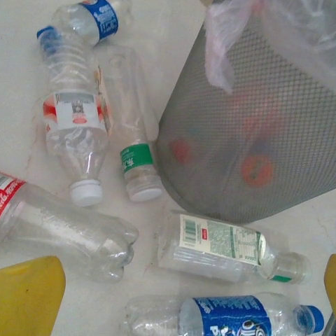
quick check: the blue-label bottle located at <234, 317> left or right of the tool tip Right
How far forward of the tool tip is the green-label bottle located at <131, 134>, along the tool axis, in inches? Approx. 9.5 in
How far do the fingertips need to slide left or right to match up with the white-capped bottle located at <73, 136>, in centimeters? 12.2 cm left
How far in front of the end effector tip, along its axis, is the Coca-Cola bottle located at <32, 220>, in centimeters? Approx. 12.2 cm
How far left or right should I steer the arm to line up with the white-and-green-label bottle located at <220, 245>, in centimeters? 3.1 cm right
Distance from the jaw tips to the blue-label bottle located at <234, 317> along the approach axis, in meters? Approx. 0.107 m
